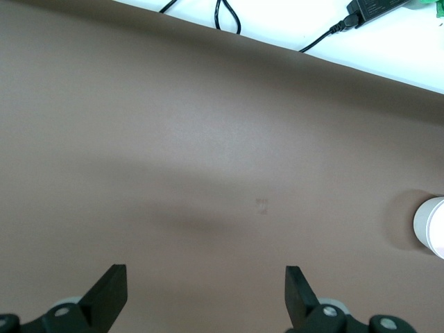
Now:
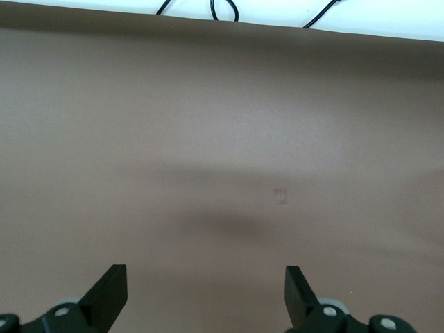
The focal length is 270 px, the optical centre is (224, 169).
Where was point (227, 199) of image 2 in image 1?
[210, 205]
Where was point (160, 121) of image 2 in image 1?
[151, 120]
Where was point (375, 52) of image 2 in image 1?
[357, 84]
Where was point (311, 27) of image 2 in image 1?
[306, 52]
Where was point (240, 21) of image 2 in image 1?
[241, 34]
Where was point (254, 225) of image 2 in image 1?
[234, 231]
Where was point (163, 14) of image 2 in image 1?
[166, 13]
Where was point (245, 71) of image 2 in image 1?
[242, 83]
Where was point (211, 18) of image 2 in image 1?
[213, 26]
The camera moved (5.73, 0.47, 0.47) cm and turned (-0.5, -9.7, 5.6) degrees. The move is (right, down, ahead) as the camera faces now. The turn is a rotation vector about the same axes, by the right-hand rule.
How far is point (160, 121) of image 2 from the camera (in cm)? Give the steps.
In image 1: (151, 120)
Lens distortion: small
Without the rotation = (151, 120) rotated by (0.5, 9.7, -5.6) degrees = (194, 124)
Shift in x = 194 - 160 = 34 px
Pixels from centre = 194 - 224 = -30 px
Depth = (focal length · move right - pixels from centre · move ahead) / shift = (270 · 5.73 - (-30) · 0.47) / 34 = (1547.1 - (-14.1)) / 34 = 1561.2 / 34 = 45.9 cm
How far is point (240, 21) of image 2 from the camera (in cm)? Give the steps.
In image 1: (241, 34)
Lens distortion: small
Without the rotation = (241, 34) rotated by (0.5, 9.7, -5.6) degrees = (274, 25)
Shift in x = 274 - 240 = 34 px
Pixels from centre = 274 - 224 = 50 px
Depth = (focal length · move right - pixels from centre · move ahead) / shift = (270 · 5.73 - 50 · 0.47) / 34 = (1547.1 - 23.5) / 34 = 1523.6 / 34 = 44.8 cm
